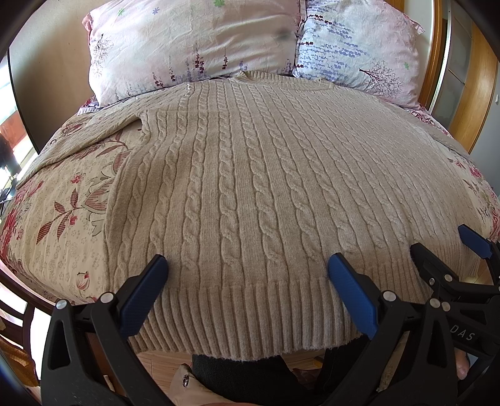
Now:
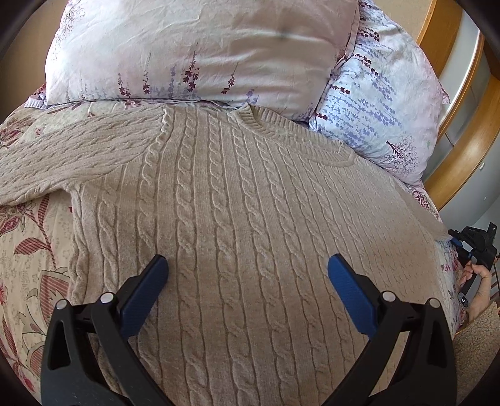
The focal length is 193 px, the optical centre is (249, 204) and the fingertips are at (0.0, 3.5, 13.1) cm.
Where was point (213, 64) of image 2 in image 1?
[210, 52]
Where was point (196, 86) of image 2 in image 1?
[204, 68]
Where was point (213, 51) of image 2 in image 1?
[207, 45]
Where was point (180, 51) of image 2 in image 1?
[187, 50]
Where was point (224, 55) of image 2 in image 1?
[215, 45]
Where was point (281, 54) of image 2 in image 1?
[251, 33]
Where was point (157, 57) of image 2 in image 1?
[174, 57]
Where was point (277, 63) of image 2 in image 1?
[250, 40]
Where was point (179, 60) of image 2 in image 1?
[188, 55]
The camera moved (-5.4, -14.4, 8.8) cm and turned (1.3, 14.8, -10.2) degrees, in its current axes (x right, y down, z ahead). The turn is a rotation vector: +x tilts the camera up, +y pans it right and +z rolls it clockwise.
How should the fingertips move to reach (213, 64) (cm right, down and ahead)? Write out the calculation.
In image 1: (210, 52)
Lens distortion: too large to triangulate
Depth ≈ 20.2 cm
Right of the camera ≈ -4.7 cm
Down from the camera ≈ -18.4 cm
From the fingertips = (right, down, depth) - fingertips = (-4.7, -18.4, 20.2) - (0.0, 3.5, 13.1) = (-4.7, -21.9, 7.1) cm
Between the fingers? no
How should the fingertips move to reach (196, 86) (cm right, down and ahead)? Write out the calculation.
In image 1: (204, 68)
Lens distortion: too large to triangulate
Depth ≈ 22.5 cm
Right of the camera ≈ -7.3 cm
Down from the camera ≈ -16.5 cm
From the fingertips = (right, down, depth) - fingertips = (-7.3, -16.5, 22.5) - (0.0, 3.5, 13.1) = (-7.3, -20.0, 9.4) cm
Between the fingers? no
